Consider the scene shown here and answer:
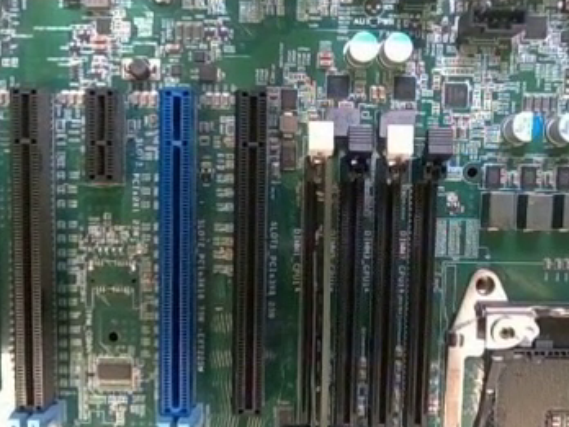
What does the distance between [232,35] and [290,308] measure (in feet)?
0.255

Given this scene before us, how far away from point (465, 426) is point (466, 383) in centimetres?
1.3

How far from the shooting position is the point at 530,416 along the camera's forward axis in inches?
7.25

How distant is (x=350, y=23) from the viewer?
18.3 centimetres

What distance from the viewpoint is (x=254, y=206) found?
0.178 m

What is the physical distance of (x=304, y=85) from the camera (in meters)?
0.183

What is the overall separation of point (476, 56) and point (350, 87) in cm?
3.6

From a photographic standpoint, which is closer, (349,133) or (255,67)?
(349,133)

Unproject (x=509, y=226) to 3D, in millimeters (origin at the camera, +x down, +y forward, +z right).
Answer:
(4, 181, 63)

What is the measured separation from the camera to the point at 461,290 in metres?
0.185

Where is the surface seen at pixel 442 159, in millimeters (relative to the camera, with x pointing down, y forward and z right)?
(-14, 169, 41)

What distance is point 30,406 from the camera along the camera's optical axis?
0.172m

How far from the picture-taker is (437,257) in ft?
0.606

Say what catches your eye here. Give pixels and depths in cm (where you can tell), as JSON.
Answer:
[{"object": "ram", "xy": [326, 310]}, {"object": "memory sockets", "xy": [376, 292], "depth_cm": 18.1}]

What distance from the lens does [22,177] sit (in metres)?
0.173

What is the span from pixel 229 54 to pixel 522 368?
0.400ft
